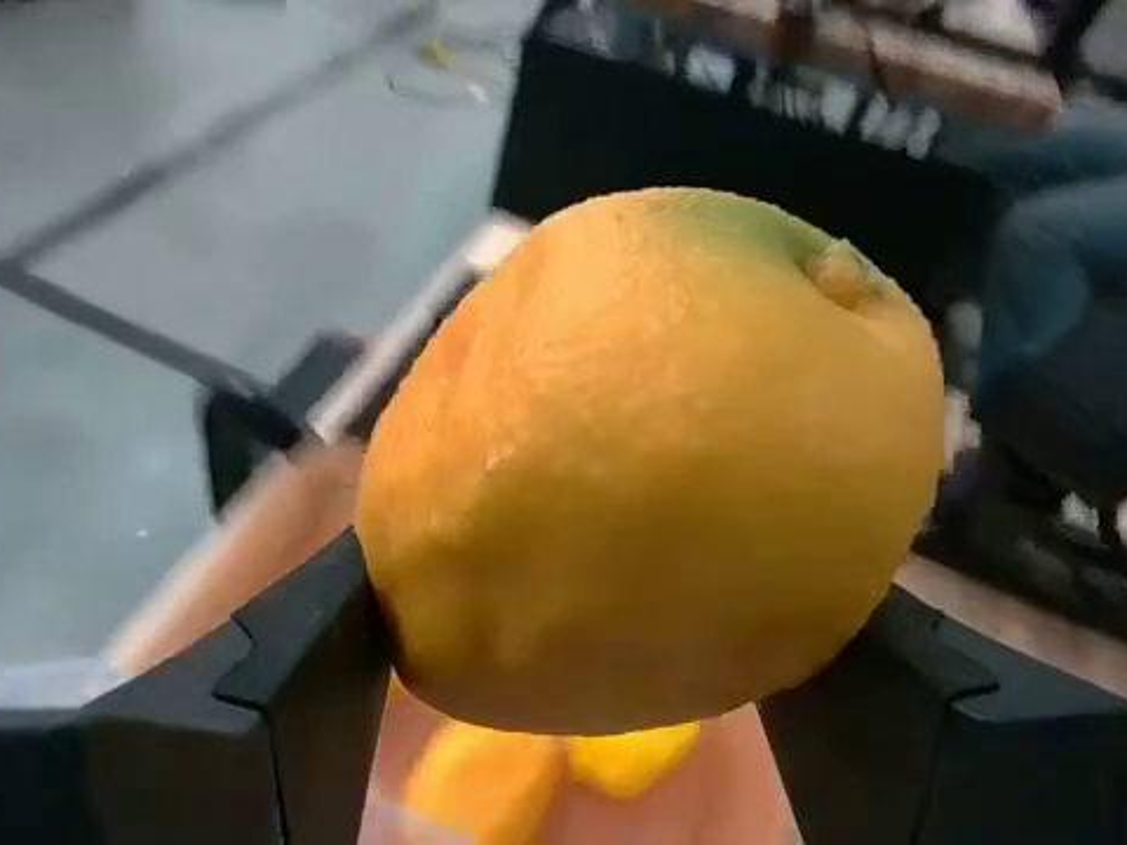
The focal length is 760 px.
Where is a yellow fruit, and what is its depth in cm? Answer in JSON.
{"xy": [651, 465], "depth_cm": 6.5}
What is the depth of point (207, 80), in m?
2.445
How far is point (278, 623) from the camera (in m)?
0.073
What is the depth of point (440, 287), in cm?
55.5
